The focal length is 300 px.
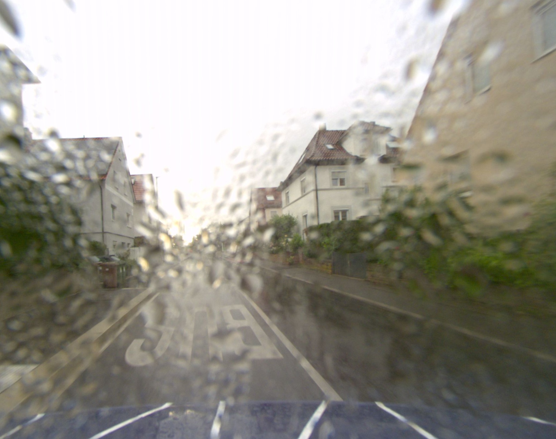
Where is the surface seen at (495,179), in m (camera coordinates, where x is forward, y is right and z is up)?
(9.43, 5.61, 0.99)

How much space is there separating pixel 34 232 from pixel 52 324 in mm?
2411

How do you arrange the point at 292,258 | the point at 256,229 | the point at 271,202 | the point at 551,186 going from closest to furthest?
the point at 551,186
the point at 292,258
the point at 256,229
the point at 271,202

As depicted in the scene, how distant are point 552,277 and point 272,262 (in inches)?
859

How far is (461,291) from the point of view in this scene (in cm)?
761

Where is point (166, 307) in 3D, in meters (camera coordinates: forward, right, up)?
(8.05, -3.22, -2.51)

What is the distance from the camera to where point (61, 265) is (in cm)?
773

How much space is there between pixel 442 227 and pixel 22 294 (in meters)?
10.7

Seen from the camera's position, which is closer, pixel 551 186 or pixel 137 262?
pixel 551 186

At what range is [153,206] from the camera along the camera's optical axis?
35.9 m

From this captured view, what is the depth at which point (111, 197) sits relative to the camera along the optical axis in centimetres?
1998

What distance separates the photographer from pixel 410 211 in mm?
11011

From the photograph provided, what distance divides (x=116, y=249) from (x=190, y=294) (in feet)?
37.7

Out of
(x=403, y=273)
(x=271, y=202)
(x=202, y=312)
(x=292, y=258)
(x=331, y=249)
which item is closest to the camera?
(x=202, y=312)

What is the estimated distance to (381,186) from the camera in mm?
24478

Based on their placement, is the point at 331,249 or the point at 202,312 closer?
the point at 202,312

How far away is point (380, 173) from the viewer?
80.4 feet

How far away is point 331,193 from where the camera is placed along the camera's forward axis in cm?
2354

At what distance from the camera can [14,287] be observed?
5.72m

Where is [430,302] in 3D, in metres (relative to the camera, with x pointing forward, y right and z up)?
(8.49, 3.79, -2.17)

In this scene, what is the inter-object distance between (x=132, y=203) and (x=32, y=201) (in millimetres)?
21452

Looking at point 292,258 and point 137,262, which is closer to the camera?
point 137,262

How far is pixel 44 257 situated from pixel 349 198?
66.6ft
